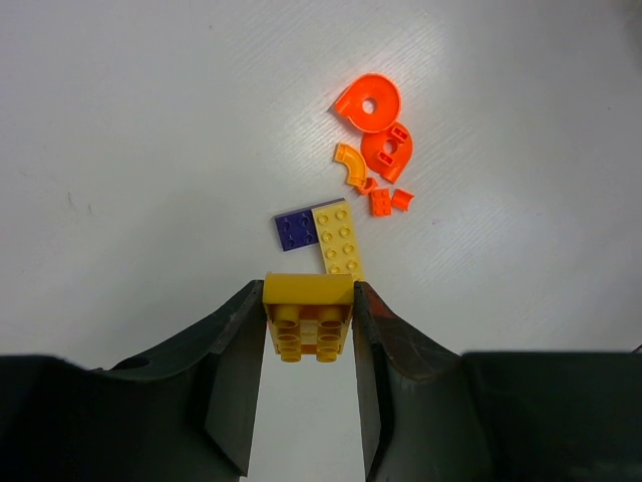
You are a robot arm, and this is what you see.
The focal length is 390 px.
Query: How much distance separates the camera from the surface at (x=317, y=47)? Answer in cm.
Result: 32.4 centimetres
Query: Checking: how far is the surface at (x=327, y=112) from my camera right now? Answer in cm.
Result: 33.4 centimetres
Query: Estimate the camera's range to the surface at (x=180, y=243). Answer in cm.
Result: 33.6 centimetres
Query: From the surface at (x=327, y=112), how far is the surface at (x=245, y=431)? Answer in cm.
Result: 27.9 centimetres
